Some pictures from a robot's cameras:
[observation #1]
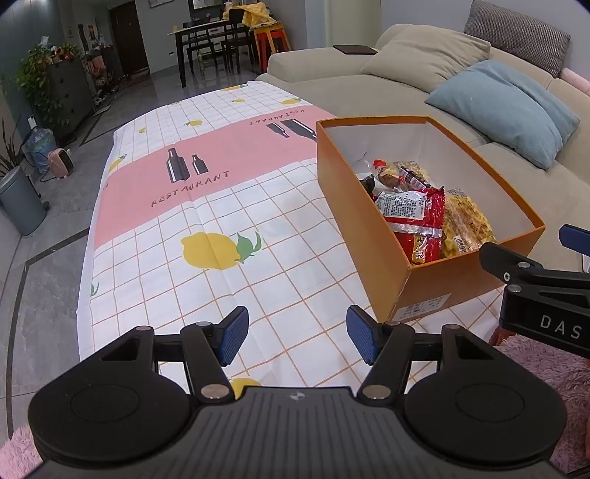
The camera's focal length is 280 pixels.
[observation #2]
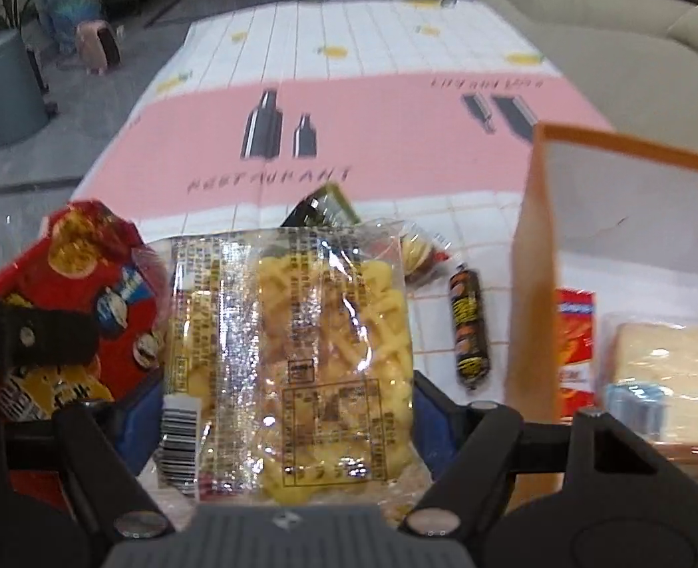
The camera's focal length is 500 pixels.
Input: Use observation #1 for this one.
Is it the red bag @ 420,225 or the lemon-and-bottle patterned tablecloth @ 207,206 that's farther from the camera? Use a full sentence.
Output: Between the red bag @ 420,225 and the lemon-and-bottle patterned tablecloth @ 207,206, the object deeper in the scene is the lemon-and-bottle patterned tablecloth.
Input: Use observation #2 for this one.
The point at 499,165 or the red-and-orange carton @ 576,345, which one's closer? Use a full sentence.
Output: Of the point at 499,165 and the red-and-orange carton @ 576,345, the one nearer the lens is the red-and-orange carton @ 576,345.
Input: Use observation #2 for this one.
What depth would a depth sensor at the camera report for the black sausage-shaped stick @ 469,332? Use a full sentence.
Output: The distance between the lens and the black sausage-shaped stick @ 469,332 is 31.2 centimeters.
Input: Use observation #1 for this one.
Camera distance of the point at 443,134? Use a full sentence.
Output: The point at 443,134 lies at roughly 37.9 centimeters from the camera.
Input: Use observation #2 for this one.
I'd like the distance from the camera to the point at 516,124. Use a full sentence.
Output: The point at 516,124 is at a depth of 53.4 centimeters.
